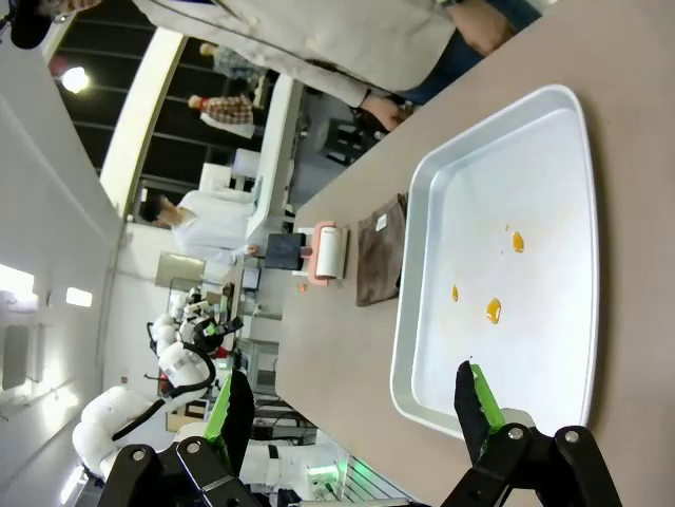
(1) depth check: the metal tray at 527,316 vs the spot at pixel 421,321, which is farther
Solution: spot at pixel 421,321
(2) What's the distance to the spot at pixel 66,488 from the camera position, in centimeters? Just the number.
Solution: 312
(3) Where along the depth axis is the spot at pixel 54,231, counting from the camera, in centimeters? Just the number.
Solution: 298
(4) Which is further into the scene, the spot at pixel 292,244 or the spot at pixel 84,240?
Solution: spot at pixel 84,240
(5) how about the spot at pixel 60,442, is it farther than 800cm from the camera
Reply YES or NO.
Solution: NO
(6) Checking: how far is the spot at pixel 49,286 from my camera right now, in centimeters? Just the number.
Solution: 298
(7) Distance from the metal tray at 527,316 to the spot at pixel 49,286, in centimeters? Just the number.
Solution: 400
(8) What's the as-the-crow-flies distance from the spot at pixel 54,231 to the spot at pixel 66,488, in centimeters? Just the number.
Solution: 300
